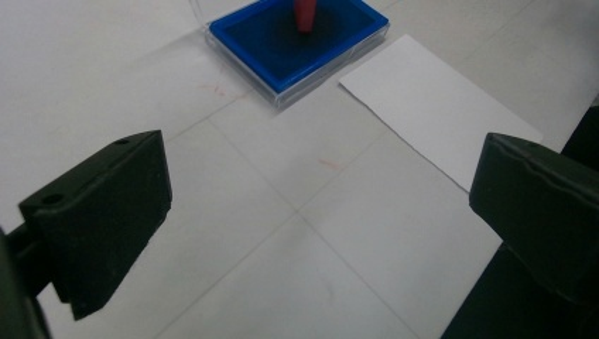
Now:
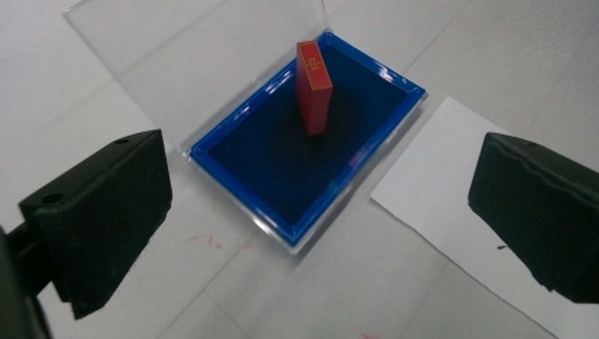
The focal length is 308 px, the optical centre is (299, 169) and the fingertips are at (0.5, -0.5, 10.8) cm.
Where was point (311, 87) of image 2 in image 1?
out of view
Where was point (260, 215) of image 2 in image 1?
[256, 71]
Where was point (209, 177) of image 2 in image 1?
[222, 44]
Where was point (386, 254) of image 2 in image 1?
[344, 118]
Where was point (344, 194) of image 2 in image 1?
[319, 72]
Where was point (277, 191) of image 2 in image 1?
[271, 59]
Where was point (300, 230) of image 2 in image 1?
[284, 83]
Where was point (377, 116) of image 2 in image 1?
[351, 29]
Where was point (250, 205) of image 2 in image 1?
[250, 64]
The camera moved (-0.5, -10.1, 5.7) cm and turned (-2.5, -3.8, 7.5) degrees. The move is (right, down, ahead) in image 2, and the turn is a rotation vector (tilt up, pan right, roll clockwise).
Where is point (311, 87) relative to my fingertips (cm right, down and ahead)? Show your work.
Same point in image 1: out of view, so can't triangulate
Depth by eye ≈ 14.6 cm
Right of the camera = (x − centre x) × depth ÷ focal length = (311 − 299) × 14.6 ÷ 308 = 0.6 cm
Down from the camera = (y − centre y) × depth ÷ focal length = (87 − 169) × 14.6 ÷ 308 = -3.9 cm
From the fingertips = (right, down, depth) − fingertips = (0.6, -3.9, 14.6) − (0.5, -0.5, 10.8) = (0.1, -3.4, 3.8) cm
Is that point where the fingertips would close? no
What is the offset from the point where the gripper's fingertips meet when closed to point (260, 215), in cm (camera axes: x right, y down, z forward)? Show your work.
Same point in image 1: (256, 71)
Lens distortion: small
Without the rotation = (256, 71) rotated by (2.5, 3.8, -7.5) degrees = (263, 62)
Parallax in y = 62 − 215 = -153 px
Pixels from centre = 62 − 169 = -107 px
Depth = (focal length × move down − pixels from centre × move ahead) ÷ parallax = (308 × (-10.1) − (-107) × 5.7) ÷ (-153) = (-3110.8 − (-609.9)) ÷ (-153) = -2500.9 ÷ (-153) = 16.3 cm
Right of the camera = (x − centre x) × depth ÷ focal length = (260 − 299) × 16.3 ÷ 308 = -2.1 cm
Down from the camera = (y − centre y) × depth ÷ focal length = (215 − 169) × 16.3 ÷ 308 = 2.4 cm
From the fingertips = (right, down, depth) − fingertips = (-2.1, 2.4, 16.3) − (0.5, -0.5, 10.8) = (-2.6, 2.9, 5.5) cm
Is that point where the fingertips would close? no
